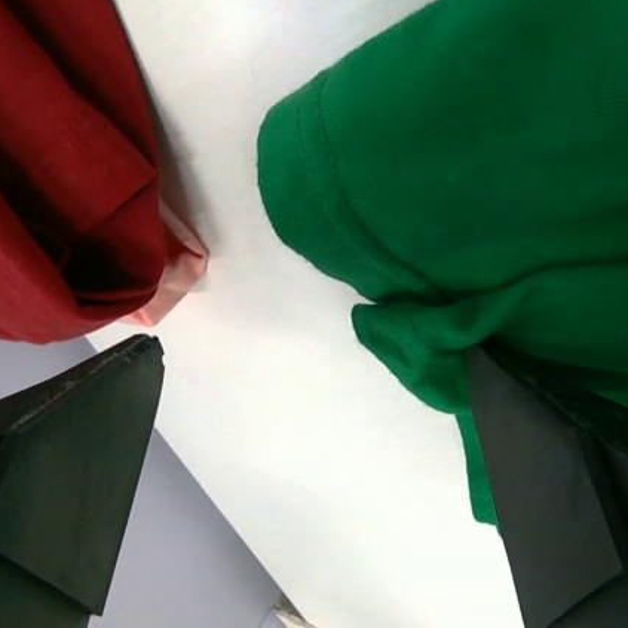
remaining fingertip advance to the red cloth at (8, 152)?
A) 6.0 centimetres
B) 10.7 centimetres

A

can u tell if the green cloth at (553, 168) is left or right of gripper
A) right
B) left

A

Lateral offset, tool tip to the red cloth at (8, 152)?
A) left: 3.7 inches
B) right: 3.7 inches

A

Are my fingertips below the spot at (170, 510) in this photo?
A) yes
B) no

B

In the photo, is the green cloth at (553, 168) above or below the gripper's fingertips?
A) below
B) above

B

